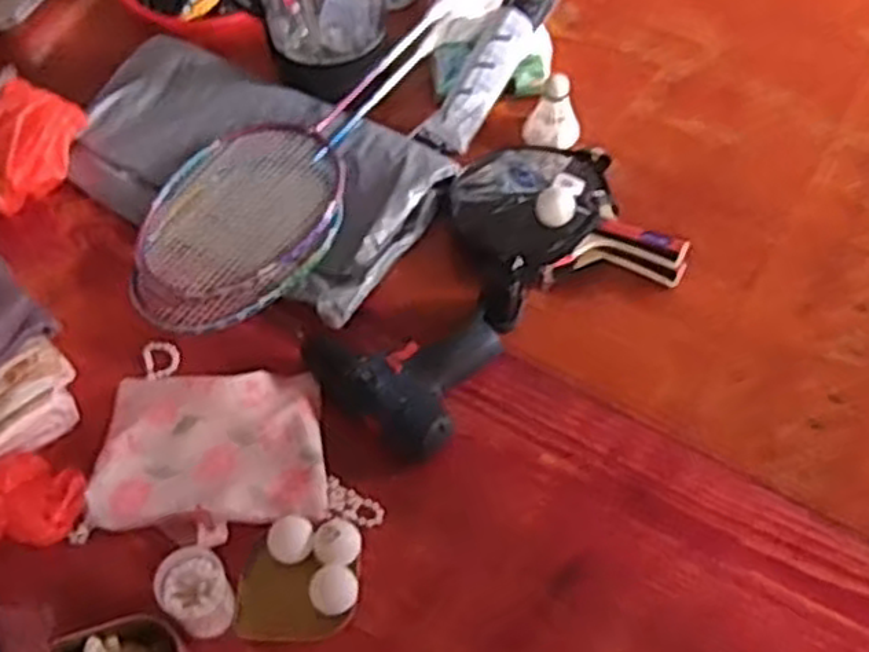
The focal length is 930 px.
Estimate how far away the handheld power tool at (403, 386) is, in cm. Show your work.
Opposite edges: (301, 351), (502, 351)
Actual size across the view ≈ 19.2 cm
Apparent size = 502 - 301 = 201 px
Distance from the camera = focal length · actual size / apparent size = 930 · 19.2 / 201 = 88.8 cm
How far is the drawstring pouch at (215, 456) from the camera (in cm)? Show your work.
Opposite edges: (87, 485), (326, 471)
Actual size across the view ≈ 21.9 cm
Apparent size = √((326 - 87)² + (485 - 471)²) = 239 px
Distance from the camera = focal length · actual size / apparent size = 930 · 21.9 / 239 = 85.2 cm
